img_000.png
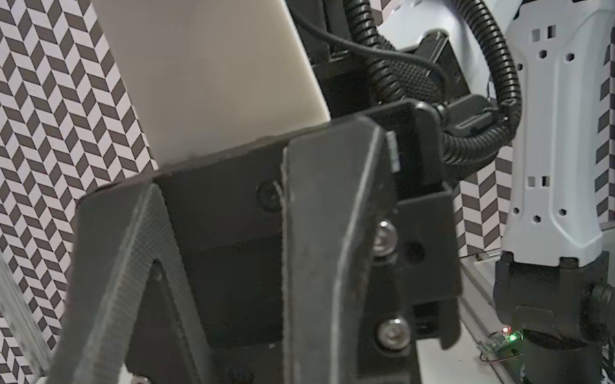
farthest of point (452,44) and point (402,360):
Point (452,44)
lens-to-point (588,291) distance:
0.411 m
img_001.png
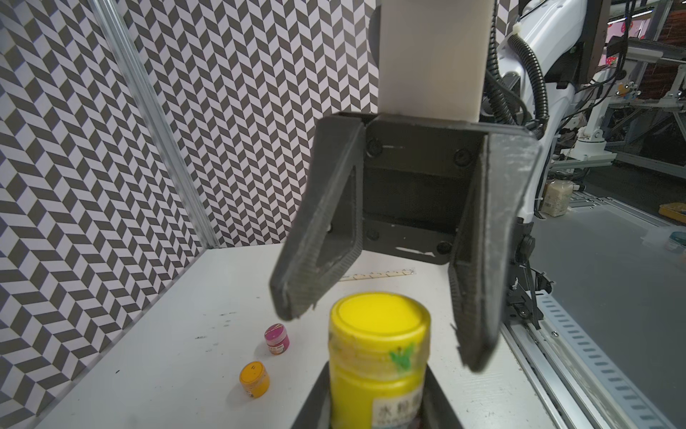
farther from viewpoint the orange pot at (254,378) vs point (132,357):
Point (132,357)
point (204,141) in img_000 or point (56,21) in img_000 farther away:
Point (56,21) in img_000
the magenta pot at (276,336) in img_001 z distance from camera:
0.396 m
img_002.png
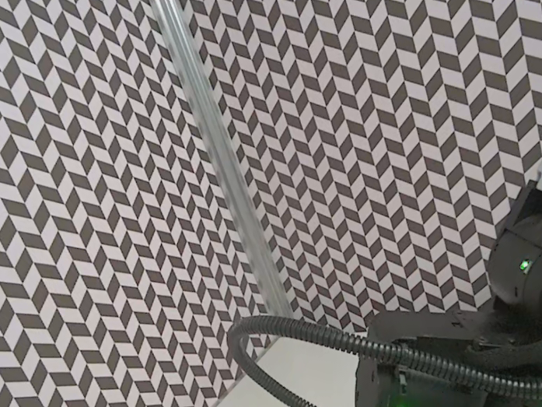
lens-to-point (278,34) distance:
0.789 m
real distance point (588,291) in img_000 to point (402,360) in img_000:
0.363 m
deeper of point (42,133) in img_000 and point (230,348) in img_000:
Point (42,133) in img_000
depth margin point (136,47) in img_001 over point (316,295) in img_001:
0.456 m
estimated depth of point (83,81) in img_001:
0.453 m
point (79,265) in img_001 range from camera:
0.424 m
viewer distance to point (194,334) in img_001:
0.461 m
